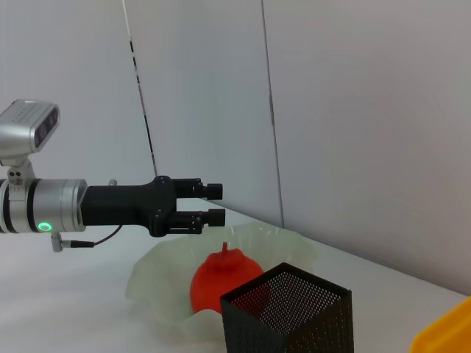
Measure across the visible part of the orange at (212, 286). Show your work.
Real size ~ 8.0 cm
Edge pixels: (192, 306), (245, 255)
Apparent size = sqrt((245 - 192)**2 + (306 - 255)**2) = 74 px
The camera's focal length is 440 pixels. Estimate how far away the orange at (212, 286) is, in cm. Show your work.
Distance = focal length * real size / apparent size = 440 * 8.0 / 74 = 47.6 cm
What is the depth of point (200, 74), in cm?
79.6
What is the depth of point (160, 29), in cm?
85.4
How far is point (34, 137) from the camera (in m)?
0.399
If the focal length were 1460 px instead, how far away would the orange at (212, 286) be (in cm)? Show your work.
Distance = focal length * real size / apparent size = 1460 * 8.0 / 74 = 157.8 cm
